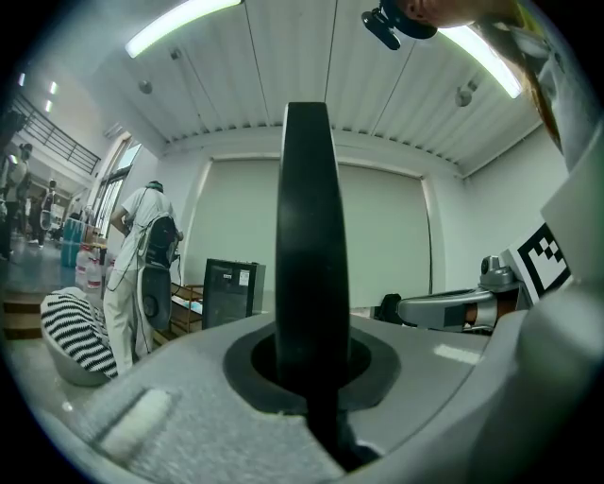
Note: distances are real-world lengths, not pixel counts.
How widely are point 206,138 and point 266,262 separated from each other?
7.179ft

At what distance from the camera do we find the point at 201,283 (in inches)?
63.61

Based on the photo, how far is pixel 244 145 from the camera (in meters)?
1.82

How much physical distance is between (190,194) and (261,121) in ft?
4.77

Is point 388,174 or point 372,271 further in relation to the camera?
point 388,174

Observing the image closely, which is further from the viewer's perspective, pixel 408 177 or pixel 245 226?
pixel 408 177

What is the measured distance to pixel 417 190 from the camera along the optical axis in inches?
76.18

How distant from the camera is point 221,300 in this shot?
893mm

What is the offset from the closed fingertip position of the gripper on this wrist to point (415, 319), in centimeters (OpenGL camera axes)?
(11.2, -3.3, -0.8)

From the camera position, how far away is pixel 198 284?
1612 millimetres

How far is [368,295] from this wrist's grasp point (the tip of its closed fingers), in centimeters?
183.7

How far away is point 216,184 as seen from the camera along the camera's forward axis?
1.88 m

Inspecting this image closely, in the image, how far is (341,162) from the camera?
6.337 feet

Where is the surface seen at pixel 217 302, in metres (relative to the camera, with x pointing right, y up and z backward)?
(-0.619, -0.455, -0.886)

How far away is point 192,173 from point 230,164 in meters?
0.59

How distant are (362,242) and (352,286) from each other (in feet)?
1.88

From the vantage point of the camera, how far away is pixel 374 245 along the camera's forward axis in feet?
5.73

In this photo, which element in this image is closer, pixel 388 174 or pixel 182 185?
pixel 182 185

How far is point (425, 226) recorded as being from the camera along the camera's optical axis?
182.3 centimetres

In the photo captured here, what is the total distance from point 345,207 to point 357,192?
11.98 inches

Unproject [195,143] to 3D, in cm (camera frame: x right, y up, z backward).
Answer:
(-175.4, 155.6, -173.4)

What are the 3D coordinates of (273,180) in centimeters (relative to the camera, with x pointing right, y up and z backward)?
(-42.6, 82.2, -189.0)

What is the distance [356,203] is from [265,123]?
173.6 cm

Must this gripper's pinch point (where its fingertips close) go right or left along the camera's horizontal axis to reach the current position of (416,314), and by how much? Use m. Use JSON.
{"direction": "right", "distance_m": 0.112}

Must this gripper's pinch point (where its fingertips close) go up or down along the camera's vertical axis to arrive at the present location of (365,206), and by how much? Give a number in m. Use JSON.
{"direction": "up", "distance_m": 0.496}
